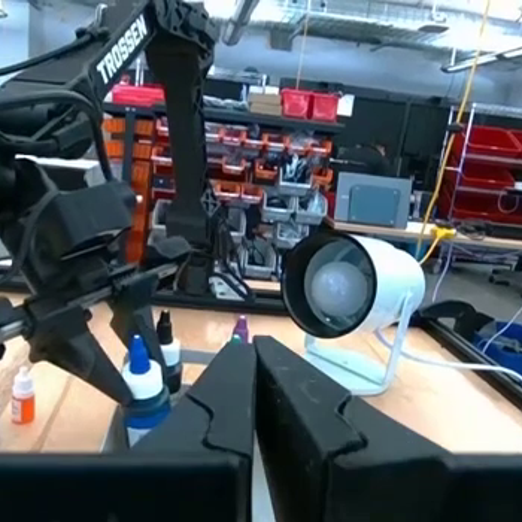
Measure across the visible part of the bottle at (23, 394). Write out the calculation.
Actual size ≈ 4.8 cm
Edge pixels: (23, 367), (23, 424)
Apparent size = 424 − 367 = 57 px
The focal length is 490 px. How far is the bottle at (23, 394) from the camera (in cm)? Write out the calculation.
Distance from the camera = focal length × actual size ÷ apparent size = 490 × 4.8 ÷ 57 = 41.3 cm
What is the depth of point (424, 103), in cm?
432.8
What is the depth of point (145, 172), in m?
2.532
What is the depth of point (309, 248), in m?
0.533
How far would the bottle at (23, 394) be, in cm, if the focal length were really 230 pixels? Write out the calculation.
Distance from the camera = focal length × actual size ÷ apparent size = 230 × 4.8 ÷ 57 = 19.4 cm
